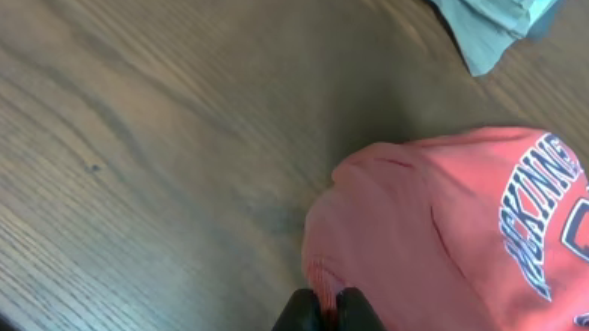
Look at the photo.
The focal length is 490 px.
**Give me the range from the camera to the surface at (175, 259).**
I'd say 37.3 centimetres.

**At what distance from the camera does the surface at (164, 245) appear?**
Somewhere near 37.4 centimetres.

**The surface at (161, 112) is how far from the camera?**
39.7 centimetres or so.

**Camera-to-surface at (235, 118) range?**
Its depth is about 40.5 centimetres.

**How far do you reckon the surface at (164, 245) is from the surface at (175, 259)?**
I'd say 1.3 centimetres.

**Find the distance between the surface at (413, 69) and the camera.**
It's roughly 44.4 centimetres from the lens.

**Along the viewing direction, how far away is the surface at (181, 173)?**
About 38.8 centimetres.

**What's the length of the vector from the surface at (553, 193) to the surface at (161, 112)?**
I'd say 33.5 centimetres.

